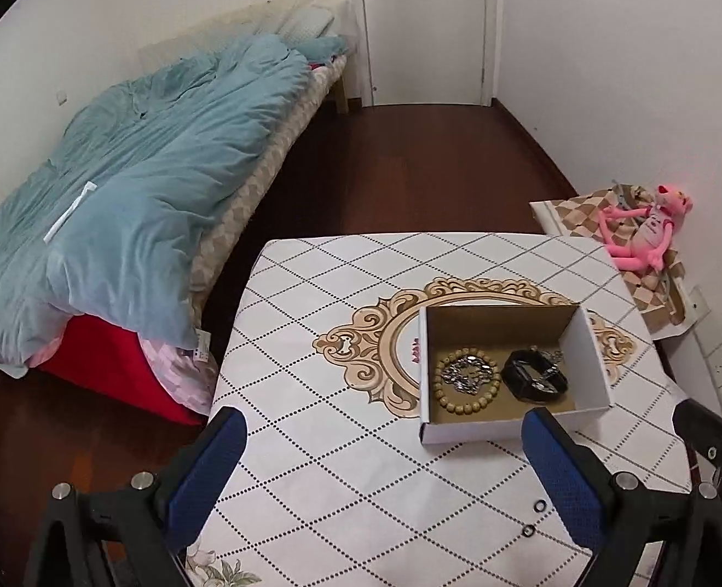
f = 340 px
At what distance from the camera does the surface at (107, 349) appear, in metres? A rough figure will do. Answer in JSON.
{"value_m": 0.47}
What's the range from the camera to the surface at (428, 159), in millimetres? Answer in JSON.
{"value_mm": 1556}
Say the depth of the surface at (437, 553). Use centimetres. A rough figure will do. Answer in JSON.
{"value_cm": 23}
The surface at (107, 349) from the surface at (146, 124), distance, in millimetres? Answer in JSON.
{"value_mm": 984}
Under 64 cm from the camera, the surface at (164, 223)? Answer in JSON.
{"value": true}
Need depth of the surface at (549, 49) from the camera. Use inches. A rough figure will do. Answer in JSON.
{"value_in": 43}
